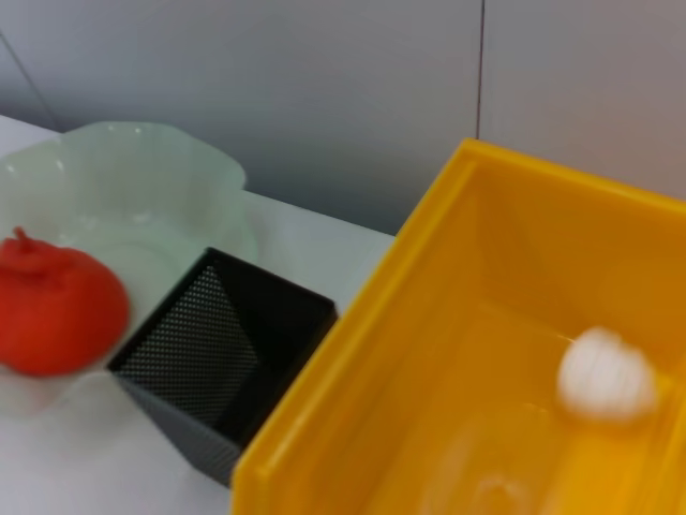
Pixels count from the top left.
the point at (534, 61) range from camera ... 13 inches
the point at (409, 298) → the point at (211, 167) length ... 8 inches
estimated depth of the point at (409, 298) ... 11 inches
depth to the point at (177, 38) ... 17 inches
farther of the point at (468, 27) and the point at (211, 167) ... the point at (211, 167)
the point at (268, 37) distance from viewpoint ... 16 inches
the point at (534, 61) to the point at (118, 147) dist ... 11 inches
